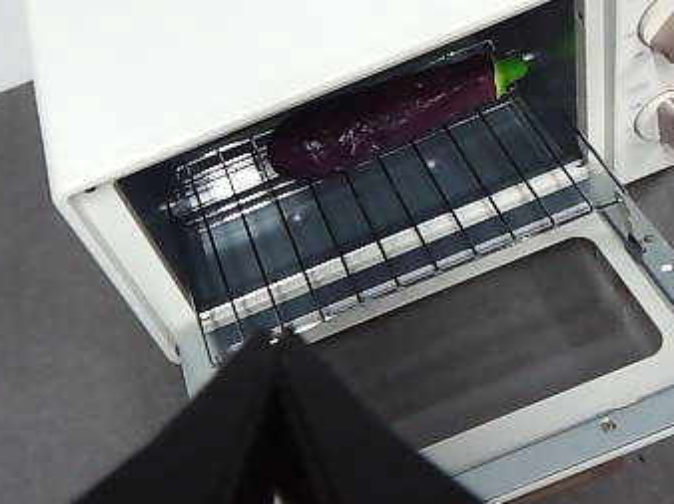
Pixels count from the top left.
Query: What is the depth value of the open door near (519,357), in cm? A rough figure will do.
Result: 54
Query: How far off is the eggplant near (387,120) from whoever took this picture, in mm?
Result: 538
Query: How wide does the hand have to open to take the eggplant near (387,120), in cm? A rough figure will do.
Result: 4
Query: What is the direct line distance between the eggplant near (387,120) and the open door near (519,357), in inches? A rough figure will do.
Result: 6
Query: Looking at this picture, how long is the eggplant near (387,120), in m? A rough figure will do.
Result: 0.17
